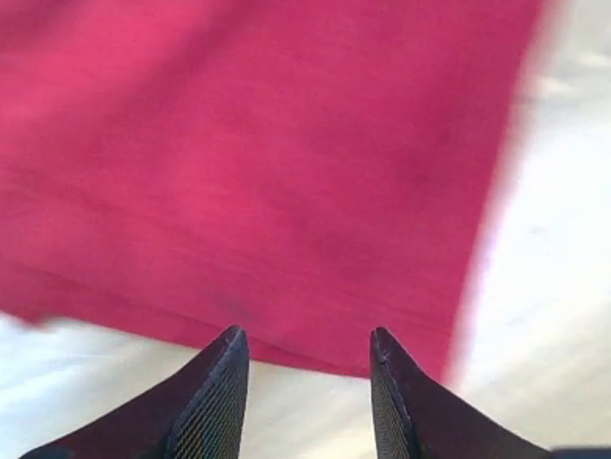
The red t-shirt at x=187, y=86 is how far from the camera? ~18.9 centimetres
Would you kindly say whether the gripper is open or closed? It is open.
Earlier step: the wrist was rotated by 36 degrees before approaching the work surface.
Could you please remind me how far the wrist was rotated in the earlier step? 36 degrees
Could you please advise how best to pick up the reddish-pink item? Gently pinch a folded edge.
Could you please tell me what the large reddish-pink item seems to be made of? It seems to be made of soft fabric.
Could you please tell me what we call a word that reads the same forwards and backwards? A palindrome
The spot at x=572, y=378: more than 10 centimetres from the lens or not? yes
